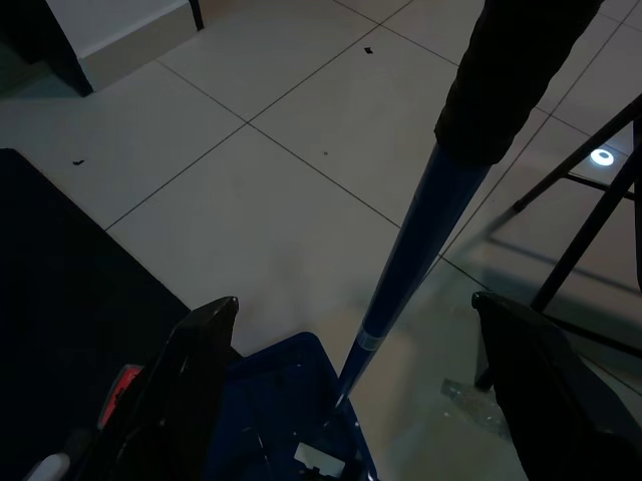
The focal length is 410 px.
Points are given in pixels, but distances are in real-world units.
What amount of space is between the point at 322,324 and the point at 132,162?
22.54 inches

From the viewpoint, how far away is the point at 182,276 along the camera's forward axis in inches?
32.08

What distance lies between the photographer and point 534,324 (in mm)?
84

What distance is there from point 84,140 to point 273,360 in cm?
70.7

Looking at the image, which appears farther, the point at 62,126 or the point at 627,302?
the point at 62,126

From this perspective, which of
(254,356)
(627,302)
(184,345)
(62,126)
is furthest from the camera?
(62,126)

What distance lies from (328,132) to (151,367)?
37.72 inches

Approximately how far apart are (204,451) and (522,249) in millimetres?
888

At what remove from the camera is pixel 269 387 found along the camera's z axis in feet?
2.345

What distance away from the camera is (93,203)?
883 mm

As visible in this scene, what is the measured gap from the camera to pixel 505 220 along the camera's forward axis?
34.56 inches

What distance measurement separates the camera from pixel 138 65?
1080 millimetres

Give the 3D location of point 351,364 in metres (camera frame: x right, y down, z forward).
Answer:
(0.029, 0.108, 0.356)

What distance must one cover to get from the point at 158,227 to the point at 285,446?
0.499 meters

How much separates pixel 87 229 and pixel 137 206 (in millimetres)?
109

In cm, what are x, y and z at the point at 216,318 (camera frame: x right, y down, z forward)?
(-2.4, 1.8, 9.4)

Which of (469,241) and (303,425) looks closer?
(303,425)

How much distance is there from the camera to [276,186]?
2.991 ft

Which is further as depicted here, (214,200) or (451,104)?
(214,200)

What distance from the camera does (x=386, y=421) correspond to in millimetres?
700

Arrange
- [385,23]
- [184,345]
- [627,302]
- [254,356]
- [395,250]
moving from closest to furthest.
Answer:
[184,345] → [395,250] → [254,356] → [627,302] → [385,23]

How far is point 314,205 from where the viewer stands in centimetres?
89.0

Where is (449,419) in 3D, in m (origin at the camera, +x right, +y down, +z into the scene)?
(0.228, 0.309, 0.706)
